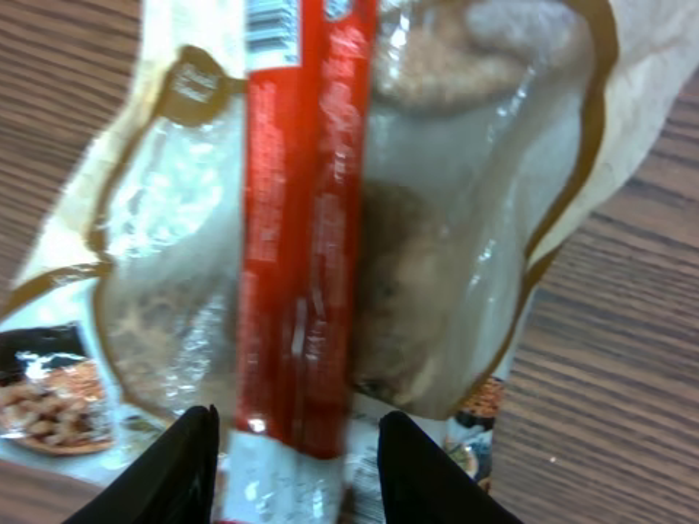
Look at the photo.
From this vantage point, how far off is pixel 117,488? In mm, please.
Approximately 59 mm.
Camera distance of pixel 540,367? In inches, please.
Roughly 5 in from the viewpoint.
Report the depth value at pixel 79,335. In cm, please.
Roughly 12 cm.
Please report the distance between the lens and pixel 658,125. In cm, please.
Around 12 cm.
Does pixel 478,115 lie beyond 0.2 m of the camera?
No.
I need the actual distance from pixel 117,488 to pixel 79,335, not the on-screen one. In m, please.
0.08 m or so.
